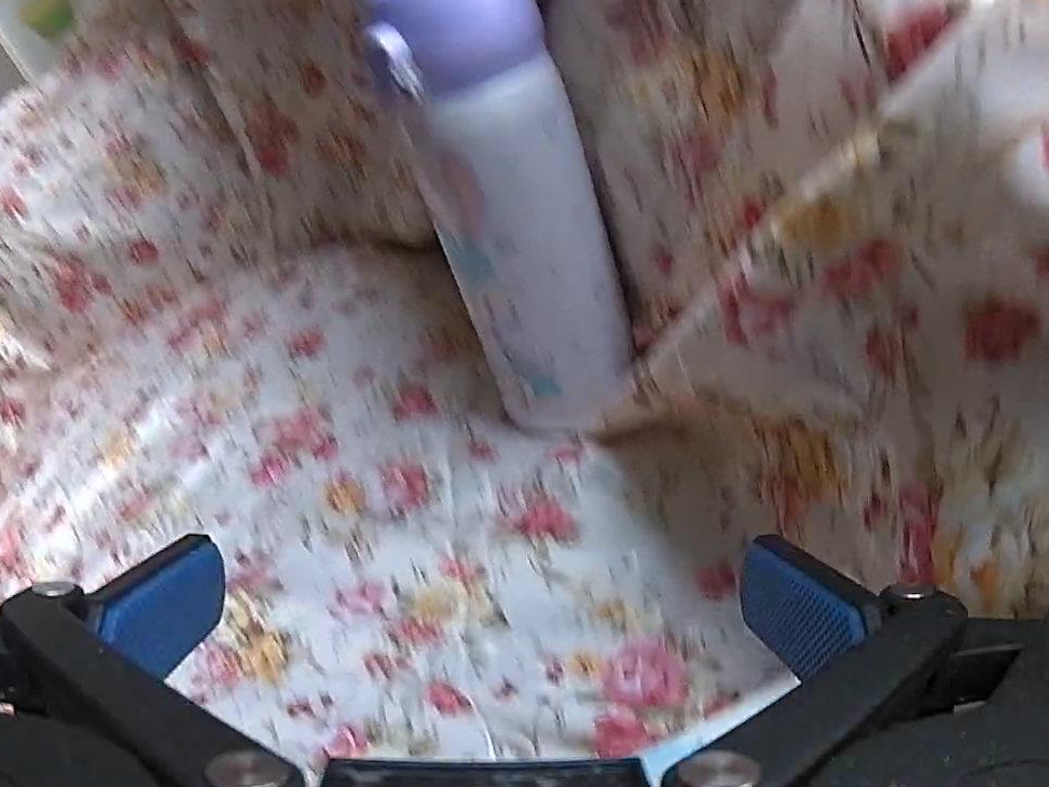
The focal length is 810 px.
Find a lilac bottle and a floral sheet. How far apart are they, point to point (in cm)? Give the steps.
Lilac bottle: at (465, 66), depth ≈ 24.8 cm
Floral sheet: at (980, 300), depth ≈ 12.5 cm
Offset in the image plane ≈ 12.5 cm
Depth offset = 24.8 - 12.5 = 12.3 cm
Total distance = sqrt(offset in the image plane^2 + depth offset^2) = sqrt(12.5^2 + 12.3^2) = 17.5 cm
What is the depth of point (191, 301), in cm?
60.4
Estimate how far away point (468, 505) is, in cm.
32.5
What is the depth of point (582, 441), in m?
0.317
